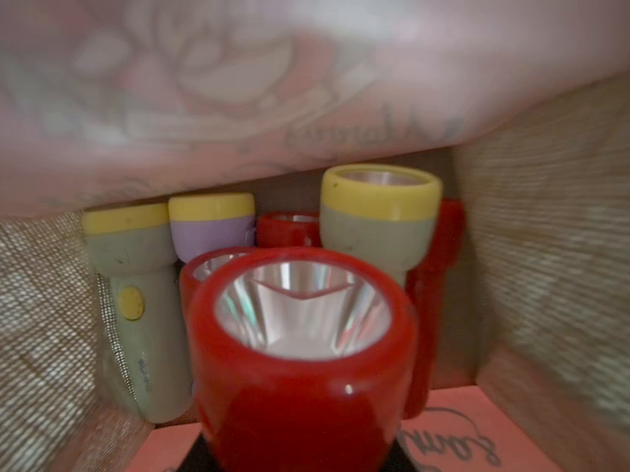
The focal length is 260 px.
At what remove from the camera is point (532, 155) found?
101 mm

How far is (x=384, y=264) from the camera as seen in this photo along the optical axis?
0.098m

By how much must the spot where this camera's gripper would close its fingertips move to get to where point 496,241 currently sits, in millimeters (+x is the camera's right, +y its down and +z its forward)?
(80, -50, 19)

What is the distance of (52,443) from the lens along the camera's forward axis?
8.9 cm

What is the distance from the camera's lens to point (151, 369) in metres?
0.143

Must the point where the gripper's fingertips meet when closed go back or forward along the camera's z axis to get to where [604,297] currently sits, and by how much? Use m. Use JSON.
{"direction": "back", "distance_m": 0.020}

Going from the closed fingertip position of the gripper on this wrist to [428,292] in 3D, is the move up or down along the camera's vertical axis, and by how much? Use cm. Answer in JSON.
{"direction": "up", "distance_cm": 2.6}

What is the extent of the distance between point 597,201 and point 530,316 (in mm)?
38

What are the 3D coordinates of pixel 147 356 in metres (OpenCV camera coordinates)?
(-0.095, 0.064, 0.141)

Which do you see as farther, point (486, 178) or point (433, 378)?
point (433, 378)

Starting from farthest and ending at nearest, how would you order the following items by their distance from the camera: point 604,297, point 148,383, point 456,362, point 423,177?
point 456,362
point 148,383
point 423,177
point 604,297

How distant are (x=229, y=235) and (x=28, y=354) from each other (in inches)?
3.40

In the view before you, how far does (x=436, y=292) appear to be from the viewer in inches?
5.47

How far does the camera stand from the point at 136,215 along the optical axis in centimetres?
12.8

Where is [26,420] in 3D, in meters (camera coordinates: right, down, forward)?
(-0.101, 0.061, 0.084)

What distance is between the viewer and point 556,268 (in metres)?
0.087

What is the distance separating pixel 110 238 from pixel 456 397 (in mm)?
218

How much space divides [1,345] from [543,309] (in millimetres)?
183

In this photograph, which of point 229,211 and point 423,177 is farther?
point 229,211

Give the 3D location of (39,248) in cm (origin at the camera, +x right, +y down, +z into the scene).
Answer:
(-12.4, 0.5, 10.9)

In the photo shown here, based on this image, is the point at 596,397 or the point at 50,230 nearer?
the point at 596,397

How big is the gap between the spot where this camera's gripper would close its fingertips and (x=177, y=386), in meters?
0.102

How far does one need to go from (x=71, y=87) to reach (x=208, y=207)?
7.0 centimetres

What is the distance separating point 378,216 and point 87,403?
0.148 m

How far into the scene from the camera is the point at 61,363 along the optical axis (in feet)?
0.332

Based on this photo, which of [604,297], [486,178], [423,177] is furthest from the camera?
[486,178]

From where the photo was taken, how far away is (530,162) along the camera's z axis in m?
0.102
